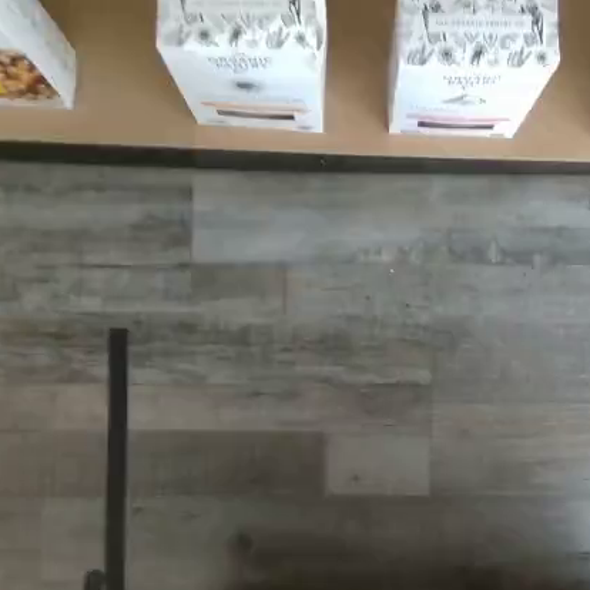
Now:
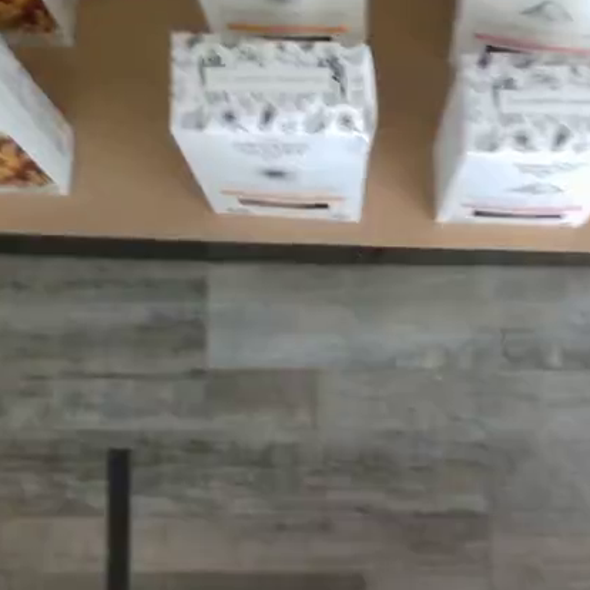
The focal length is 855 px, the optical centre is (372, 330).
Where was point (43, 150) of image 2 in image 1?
[52, 67]
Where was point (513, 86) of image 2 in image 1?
[440, 9]
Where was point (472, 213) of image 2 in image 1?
[417, 123]
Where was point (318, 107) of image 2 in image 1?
[277, 27]
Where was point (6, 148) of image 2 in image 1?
[21, 64]
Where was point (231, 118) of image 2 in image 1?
[206, 36]
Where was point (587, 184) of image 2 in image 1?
[507, 96]
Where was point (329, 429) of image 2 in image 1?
[298, 314]
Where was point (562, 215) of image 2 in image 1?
[494, 126]
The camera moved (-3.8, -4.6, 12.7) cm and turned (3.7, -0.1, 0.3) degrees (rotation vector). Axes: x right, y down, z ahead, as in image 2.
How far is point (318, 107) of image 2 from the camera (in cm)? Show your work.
Same point in image 1: (277, 27)
Lens distortion: small
Corrected for the turn = (277, 27) rotated by (-3.7, 0.1, -0.3) degrees = (279, 88)
Parallax in x = 279 - 318 = -39 px
Pixels from centre = 279 - 372 = -93 px
Depth = (focal length * move right - pixels from centre * move ahead) / parallax = (855 * (-3.8) - (-93) * 12.7) / (-39) = (-3249 - (-1181.1)) / (-39) = -2067.9 / (-39) = 53.0 cm
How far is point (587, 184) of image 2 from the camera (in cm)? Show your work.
Same point in image 1: (507, 96)
Lens distortion: small
Corrected for the turn = (507, 96) rotated by (-3.7, 0.1, -0.3) degrees = (505, 154)
Parallax in x = 505 - 587 = -82 px
Pixels from centre = 505 - 372 = 133 px
Depth = (focal length * move right - pixels from centre * move ahead) / parallax = (855 * (-3.8) - 133 * 12.7) / (-82) = (-3249 - 1689.1) / (-82) = -4938.1 / (-82) = 60.2 cm
